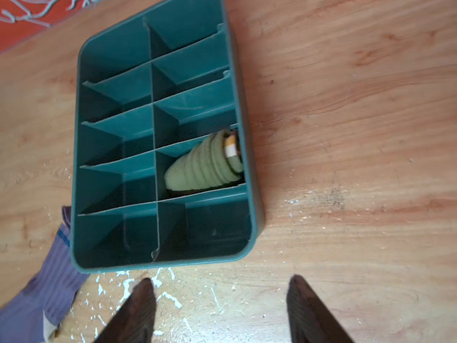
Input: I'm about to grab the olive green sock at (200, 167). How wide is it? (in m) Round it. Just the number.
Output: 0.05
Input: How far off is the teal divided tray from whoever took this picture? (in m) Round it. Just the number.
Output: 0.37
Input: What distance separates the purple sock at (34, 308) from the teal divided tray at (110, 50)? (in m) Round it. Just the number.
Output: 0.41
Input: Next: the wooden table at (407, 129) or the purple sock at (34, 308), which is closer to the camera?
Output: wooden table
